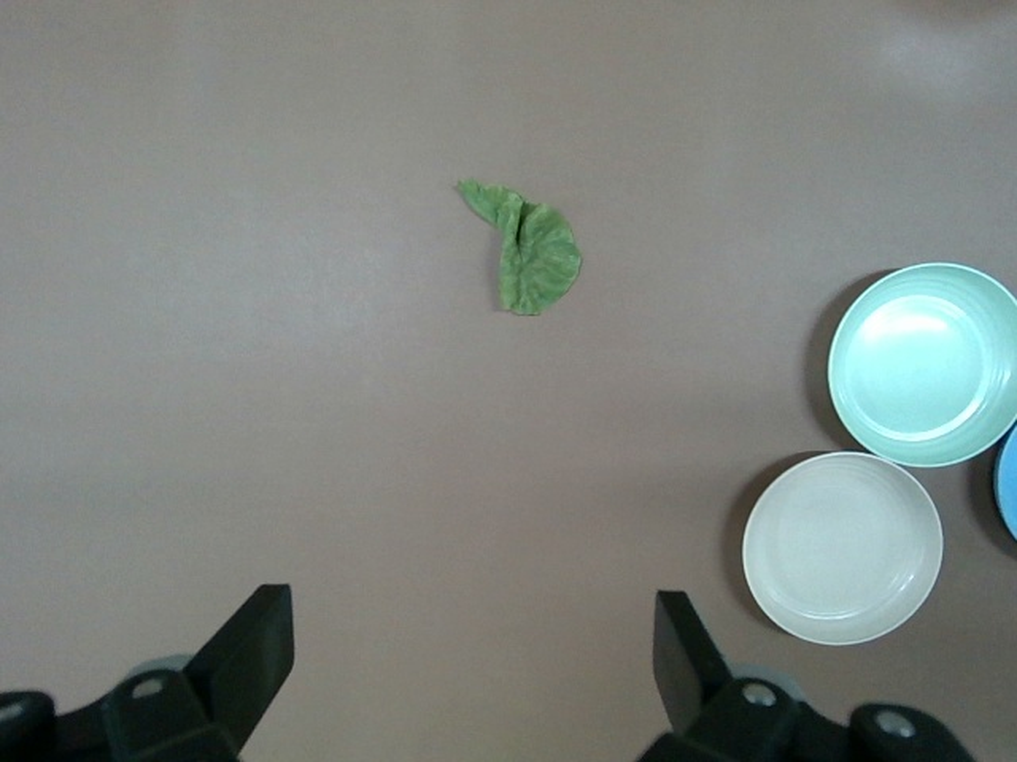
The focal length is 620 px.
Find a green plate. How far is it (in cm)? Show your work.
Location: (924, 350)
Edge pixels: (922, 265), (922, 465)
Span in pixels = 465 − 265 = 200 px
Real span ≈ 19.6 cm
Depth = focal length × real span / span in pixels = 620 × 19.6 / 200 = 60.8 cm
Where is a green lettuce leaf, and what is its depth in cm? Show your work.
Location: (542, 261)
Edge pixels: (507, 190), (550, 304)
Span in pixels = √((550 − 507)² + (304 − 190)²) = 122 px
Real span ≈ 11.8 cm
Depth = focal length × real span / span in pixels = 620 × 11.8 / 122 = 60.0 cm
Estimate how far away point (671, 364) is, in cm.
61.9
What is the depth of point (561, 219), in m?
0.60
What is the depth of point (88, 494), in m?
0.64
